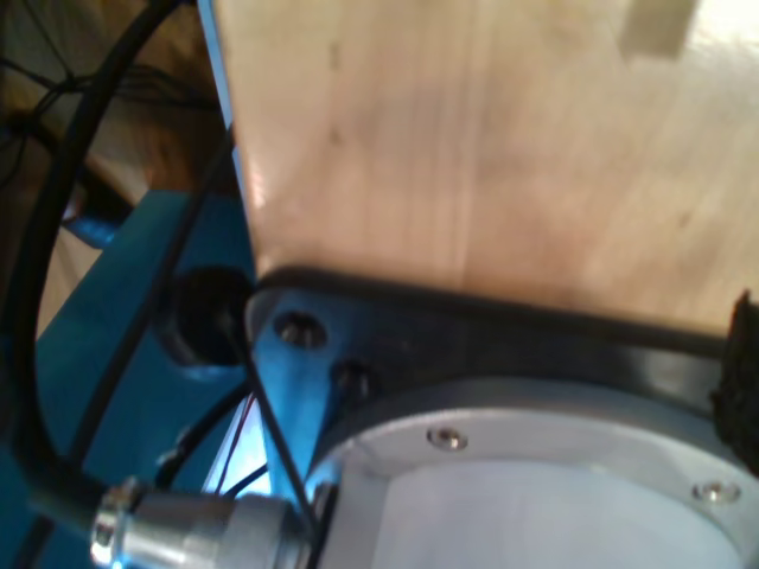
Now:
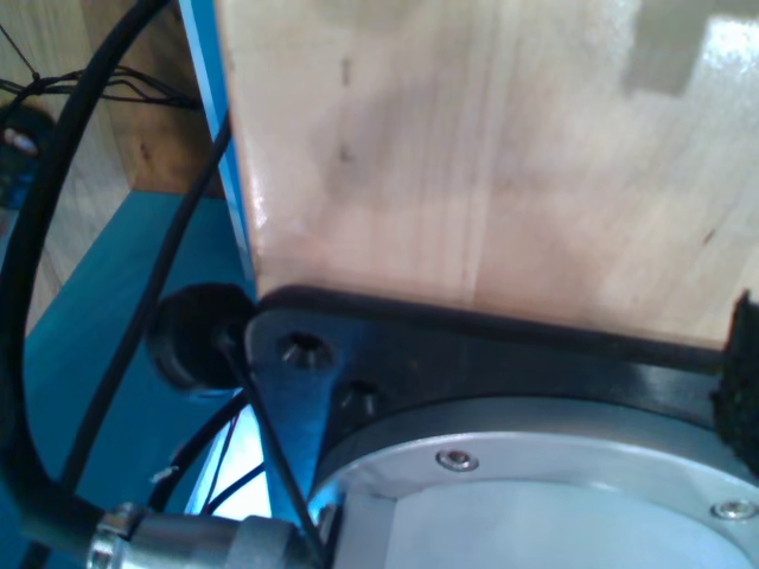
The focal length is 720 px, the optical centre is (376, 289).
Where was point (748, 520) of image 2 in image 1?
[731, 503]
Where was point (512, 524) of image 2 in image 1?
[500, 502]
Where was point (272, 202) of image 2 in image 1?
[269, 183]
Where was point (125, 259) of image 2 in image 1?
[142, 257]
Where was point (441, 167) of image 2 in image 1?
[428, 150]
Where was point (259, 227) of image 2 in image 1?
[257, 207]
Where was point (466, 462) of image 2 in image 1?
[456, 441]
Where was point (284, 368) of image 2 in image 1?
[281, 347]
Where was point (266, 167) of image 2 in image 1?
[262, 150]
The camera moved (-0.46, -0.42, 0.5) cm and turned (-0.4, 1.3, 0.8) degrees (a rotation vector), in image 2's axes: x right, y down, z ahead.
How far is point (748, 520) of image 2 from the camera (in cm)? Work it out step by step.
Same point in image 1: (731, 503)
Lens distortion: small
Without the rotation = (731, 503) rotated by (0.4, -1.3, -0.8) degrees = (713, 490)
Shift in x = 713 − 748 = -35 px
Pixels from centre = 713 − 376 = 337 px
Depth = (focal length × move right − pixels from centre × move ahead) / shift = (720 × (-0.46) − 337 × 0.5) / (-35) = (-331.2 − 168.5) / (-35) = -499.7 / (-35) = 14.3 cm
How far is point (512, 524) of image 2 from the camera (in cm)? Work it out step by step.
Same point in image 1: (500, 502)
Lens distortion: small
Without the rotation = (500, 502) rotated by (0.4, -1.3, -0.8) degrees = (486, 494)
Shift in y = 494 − 524 = -30 px
Pixels from centre = 494 − 289 = 205 px
Depth = (focal length × move down − pixels from centre × move ahead) / shift = (720 × (-0.42) − 205 × 0.5) / (-30) = (-302.4 − 102.5) / (-30) = -404.9 / (-30) = 13.5 cm
